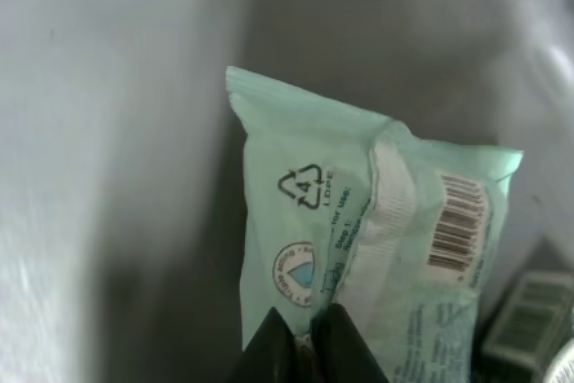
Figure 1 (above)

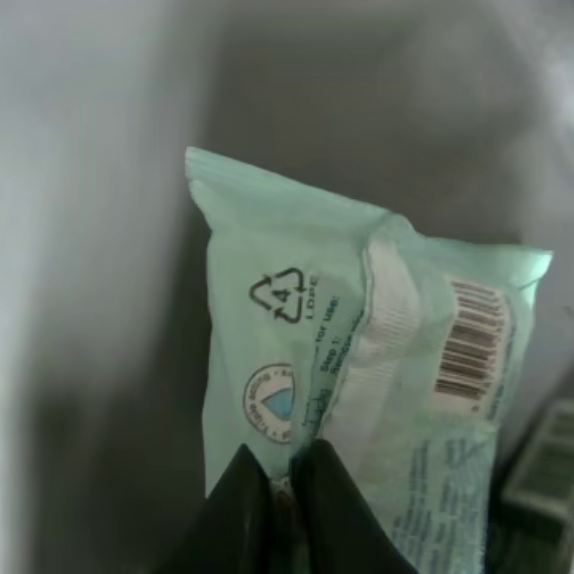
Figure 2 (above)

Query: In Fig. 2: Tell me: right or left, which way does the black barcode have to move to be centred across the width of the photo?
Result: Left
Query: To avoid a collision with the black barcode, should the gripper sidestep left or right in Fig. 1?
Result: Left
